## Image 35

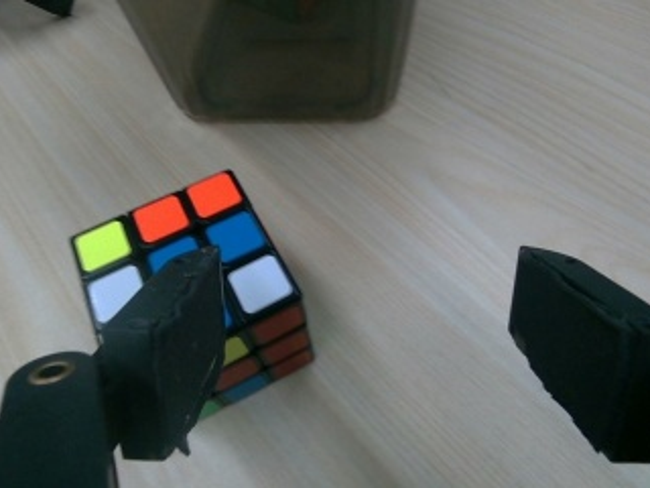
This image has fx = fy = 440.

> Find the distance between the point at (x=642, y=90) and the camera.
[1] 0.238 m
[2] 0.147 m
1
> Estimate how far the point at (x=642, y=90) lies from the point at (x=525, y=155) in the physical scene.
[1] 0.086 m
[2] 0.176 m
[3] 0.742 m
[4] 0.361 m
1
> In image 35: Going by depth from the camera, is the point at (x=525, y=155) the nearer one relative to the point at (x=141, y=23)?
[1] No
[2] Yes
1
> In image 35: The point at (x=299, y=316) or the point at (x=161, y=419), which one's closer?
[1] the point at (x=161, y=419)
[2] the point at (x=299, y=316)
1
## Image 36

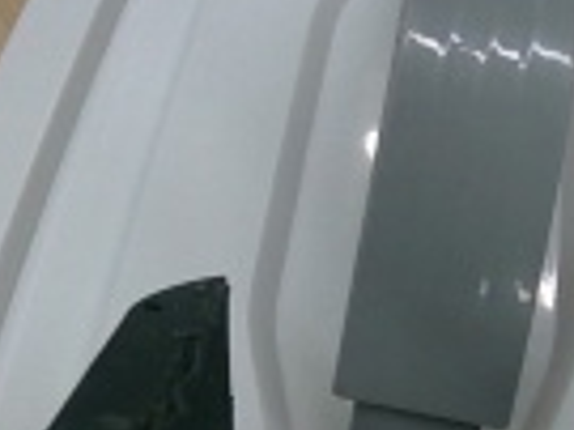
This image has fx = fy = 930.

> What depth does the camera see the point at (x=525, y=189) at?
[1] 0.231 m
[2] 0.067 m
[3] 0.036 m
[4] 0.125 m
4
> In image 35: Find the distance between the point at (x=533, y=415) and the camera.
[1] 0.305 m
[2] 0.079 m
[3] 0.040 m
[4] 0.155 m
4
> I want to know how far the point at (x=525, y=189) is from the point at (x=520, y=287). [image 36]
0.013 m
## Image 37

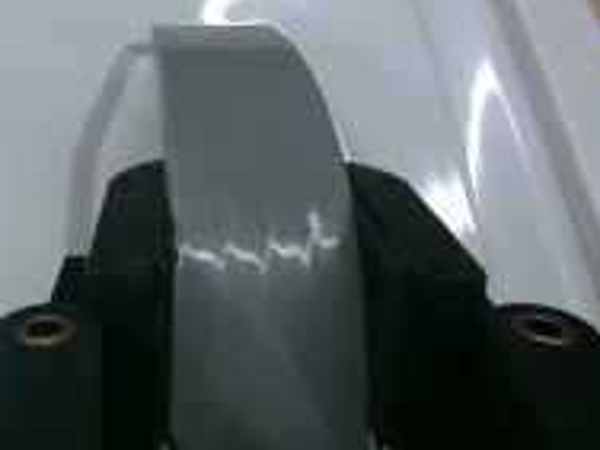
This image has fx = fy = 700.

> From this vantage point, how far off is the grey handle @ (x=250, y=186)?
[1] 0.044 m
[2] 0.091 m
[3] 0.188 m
2
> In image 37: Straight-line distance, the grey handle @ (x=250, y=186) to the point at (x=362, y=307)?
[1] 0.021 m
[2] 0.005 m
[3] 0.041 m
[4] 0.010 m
1
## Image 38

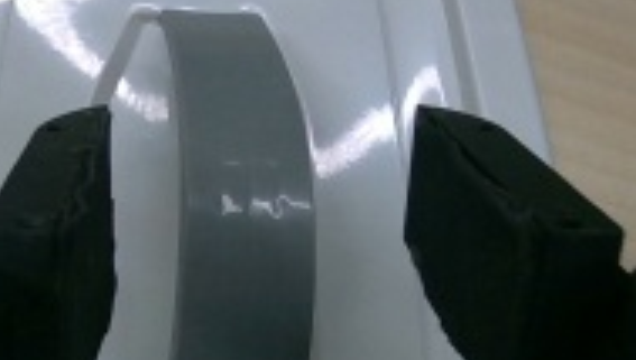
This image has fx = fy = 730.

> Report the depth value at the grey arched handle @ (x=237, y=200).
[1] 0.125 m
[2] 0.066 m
1
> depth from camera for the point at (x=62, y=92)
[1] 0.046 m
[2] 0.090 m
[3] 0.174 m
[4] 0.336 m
3
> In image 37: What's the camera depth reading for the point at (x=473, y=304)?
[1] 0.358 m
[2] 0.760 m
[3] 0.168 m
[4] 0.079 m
4
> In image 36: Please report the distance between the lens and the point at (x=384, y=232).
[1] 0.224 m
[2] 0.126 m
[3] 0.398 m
2
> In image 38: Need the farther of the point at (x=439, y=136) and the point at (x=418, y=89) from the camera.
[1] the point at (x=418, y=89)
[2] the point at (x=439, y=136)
1
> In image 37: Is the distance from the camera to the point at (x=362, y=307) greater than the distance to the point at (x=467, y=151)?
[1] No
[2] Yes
1
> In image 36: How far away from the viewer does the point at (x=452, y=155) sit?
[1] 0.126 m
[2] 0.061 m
1
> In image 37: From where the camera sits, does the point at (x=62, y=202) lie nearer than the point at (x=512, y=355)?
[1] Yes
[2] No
2
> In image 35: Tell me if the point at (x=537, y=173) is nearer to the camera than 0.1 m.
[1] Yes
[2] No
2
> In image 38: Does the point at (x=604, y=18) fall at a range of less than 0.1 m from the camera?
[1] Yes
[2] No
2
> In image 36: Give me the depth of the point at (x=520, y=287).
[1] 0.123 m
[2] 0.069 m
1
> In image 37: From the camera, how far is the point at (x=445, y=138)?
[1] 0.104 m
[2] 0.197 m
2
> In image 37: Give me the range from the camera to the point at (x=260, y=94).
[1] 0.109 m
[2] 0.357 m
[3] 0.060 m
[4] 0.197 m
1
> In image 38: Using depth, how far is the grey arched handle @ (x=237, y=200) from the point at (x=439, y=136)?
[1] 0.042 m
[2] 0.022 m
1
